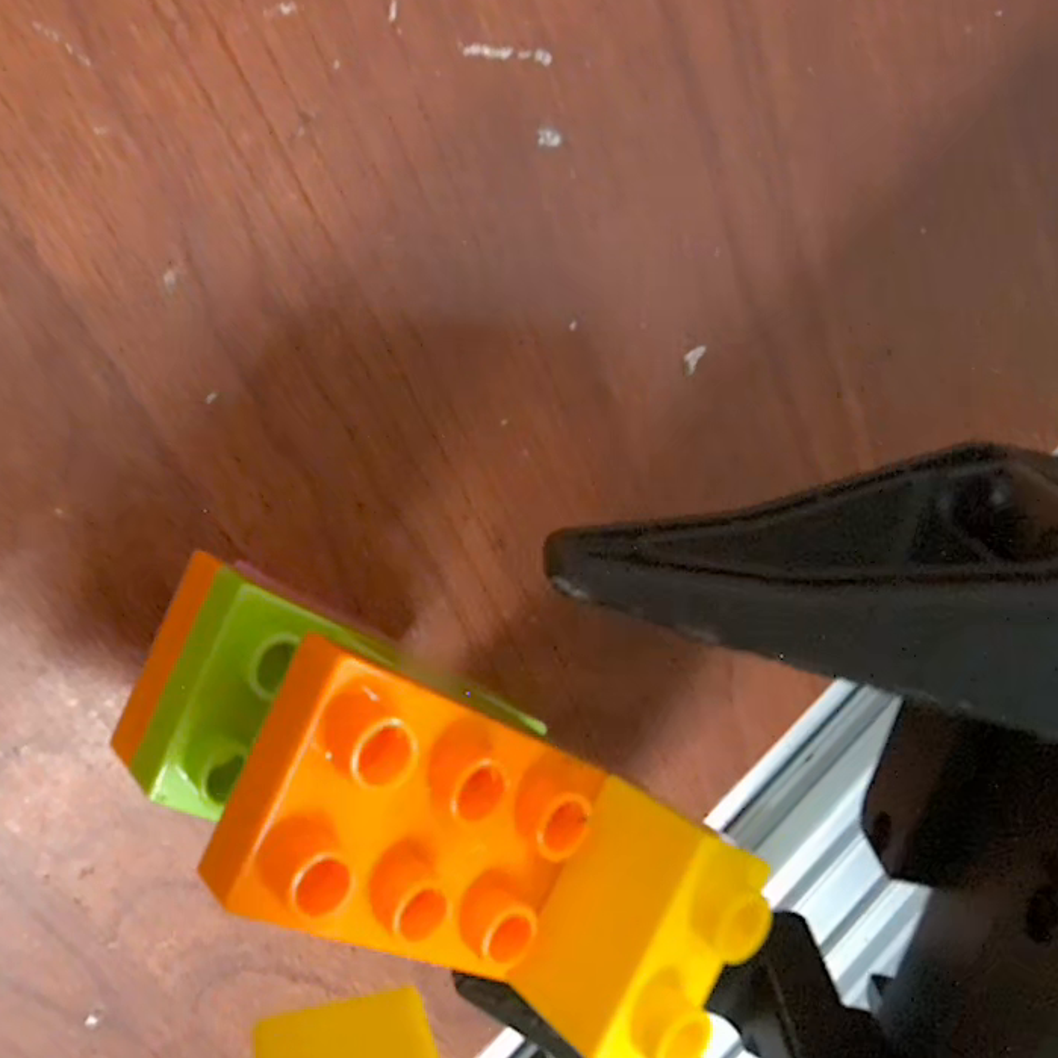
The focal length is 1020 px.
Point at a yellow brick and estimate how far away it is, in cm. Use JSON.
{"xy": [654, 914], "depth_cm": 13.5}
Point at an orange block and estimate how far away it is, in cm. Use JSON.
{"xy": [401, 827], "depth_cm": 12.9}
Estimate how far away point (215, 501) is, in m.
0.17
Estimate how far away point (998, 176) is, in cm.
24.6
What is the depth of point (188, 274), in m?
0.16
